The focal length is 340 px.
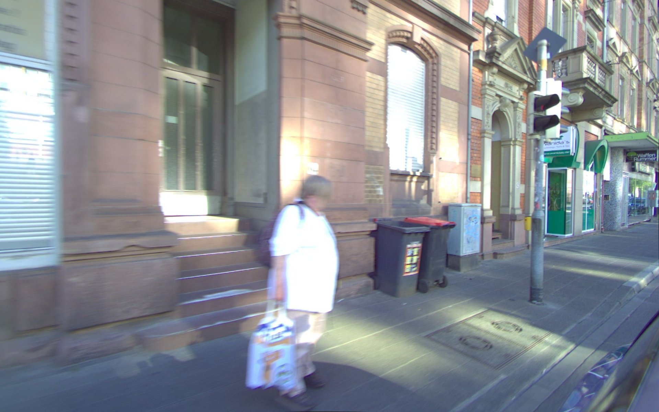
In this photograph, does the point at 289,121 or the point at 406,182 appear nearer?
the point at 289,121

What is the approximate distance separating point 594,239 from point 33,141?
14.2 m

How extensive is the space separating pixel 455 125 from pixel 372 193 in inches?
110

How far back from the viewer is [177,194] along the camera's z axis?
212 inches

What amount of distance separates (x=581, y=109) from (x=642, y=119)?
1196 centimetres

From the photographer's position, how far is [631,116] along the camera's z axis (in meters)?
17.3

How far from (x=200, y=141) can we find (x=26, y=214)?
2903mm

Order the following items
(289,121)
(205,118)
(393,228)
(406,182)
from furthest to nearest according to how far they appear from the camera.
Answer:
(406,182) → (205,118) → (393,228) → (289,121)

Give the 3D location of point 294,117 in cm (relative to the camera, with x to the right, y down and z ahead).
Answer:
(-39, -104, 433)

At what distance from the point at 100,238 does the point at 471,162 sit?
23.0 feet

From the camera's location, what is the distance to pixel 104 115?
3.00m

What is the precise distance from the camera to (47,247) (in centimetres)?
291

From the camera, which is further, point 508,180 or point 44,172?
point 508,180

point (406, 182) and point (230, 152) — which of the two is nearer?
point (230, 152)

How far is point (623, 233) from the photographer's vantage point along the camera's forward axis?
12.9 meters

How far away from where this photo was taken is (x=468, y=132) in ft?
24.2

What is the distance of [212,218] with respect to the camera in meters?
4.80

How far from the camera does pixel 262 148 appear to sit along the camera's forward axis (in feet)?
16.3

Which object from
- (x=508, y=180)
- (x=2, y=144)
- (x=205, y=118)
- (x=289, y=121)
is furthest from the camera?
(x=508, y=180)

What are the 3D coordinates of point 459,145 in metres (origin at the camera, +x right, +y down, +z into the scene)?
(2.81, -1.15, 7.15)

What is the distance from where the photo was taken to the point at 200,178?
5.57 m

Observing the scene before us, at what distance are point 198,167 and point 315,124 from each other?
2.27m

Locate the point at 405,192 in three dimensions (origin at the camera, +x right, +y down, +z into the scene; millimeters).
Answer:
(1486, -170, 6304)
